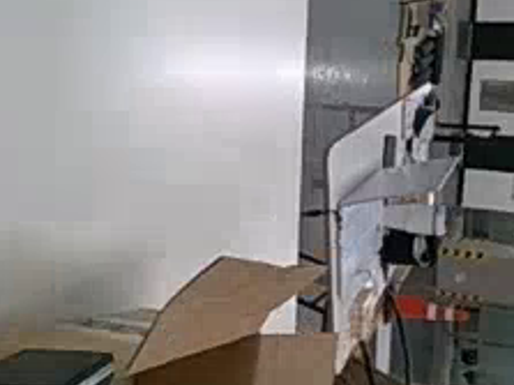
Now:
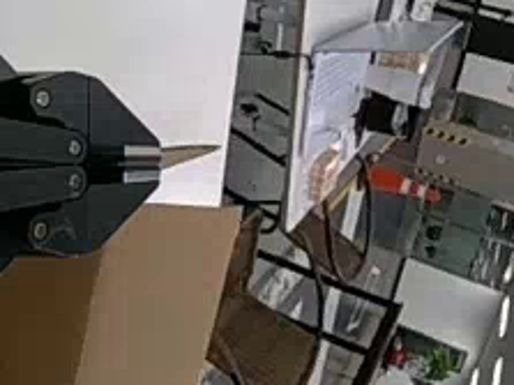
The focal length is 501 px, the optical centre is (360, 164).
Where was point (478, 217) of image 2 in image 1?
[512, 332]
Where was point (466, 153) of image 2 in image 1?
[484, 266]
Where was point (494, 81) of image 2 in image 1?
[497, 192]
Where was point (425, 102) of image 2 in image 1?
[440, 230]
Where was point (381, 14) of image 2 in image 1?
[387, 162]
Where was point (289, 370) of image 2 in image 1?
out of view
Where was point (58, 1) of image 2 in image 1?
[197, 221]
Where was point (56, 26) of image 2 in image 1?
[196, 239]
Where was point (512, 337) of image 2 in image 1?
out of view
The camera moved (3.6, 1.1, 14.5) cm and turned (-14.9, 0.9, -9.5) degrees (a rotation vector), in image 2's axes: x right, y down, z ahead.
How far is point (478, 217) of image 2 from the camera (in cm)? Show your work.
In image 1: (512, 332)
Lens distortion: small
Corrected for the turn = (512, 332) rotated by (14.9, -0.9, 9.5) degrees = (478, 216)
Disparity in y = 216 - 217 = -1 px, too small to triangulate
Estimated depth ≈ 1040.1 cm
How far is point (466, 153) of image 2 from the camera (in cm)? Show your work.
In image 1: (484, 266)
Lens distortion: small
Corrected for the turn = (484, 266) rotated by (14.9, -0.9, 9.5) degrees = (466, 153)
Disparity in x = 466 - 466 = 0 px, too small to triangulate
Estimated depth ≈ 807.1 cm
